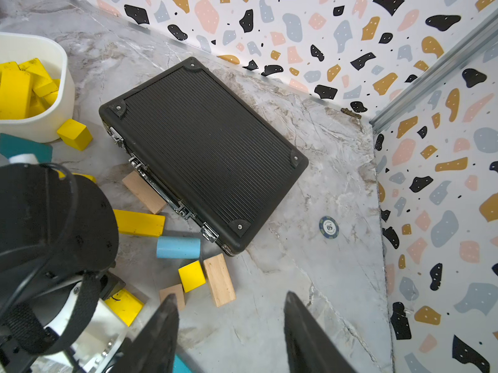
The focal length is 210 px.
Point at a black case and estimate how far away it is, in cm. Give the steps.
Position in the image: (218, 163)
Endpoints: (133, 88), (272, 212)
Size in the image = sqrt((272 - 133)^2 + (212 - 88)^2) = 186 px
True size: about 28.9 cm
Distance from the camera = focal length * true size / size in the image = 210 * 28.9 / 186 = 32.6 cm
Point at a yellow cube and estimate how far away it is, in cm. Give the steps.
Position in the image: (73, 132)
Endpoints: (67, 144), (82, 124)
Size in the image = sqrt((82 - 67)^2 + (144 - 124)^2) = 25 px
True size: about 4.0 cm
Distance from the camera = focal length * true size / size in the image = 210 * 4.0 / 25 = 33.6 cm
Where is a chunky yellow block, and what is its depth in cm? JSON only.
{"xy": [135, 223], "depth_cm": 30.9}
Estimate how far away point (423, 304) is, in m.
0.360
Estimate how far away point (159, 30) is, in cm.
51.7
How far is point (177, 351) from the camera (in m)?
0.274
